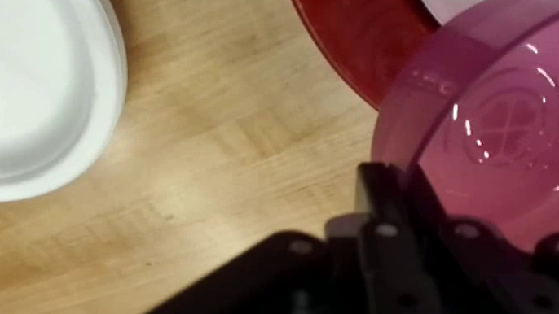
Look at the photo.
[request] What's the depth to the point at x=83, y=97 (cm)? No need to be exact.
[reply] 25
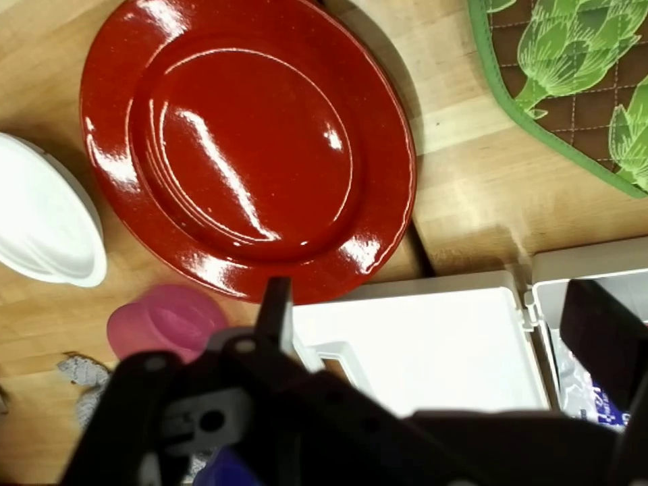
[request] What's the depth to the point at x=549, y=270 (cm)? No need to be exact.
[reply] 34
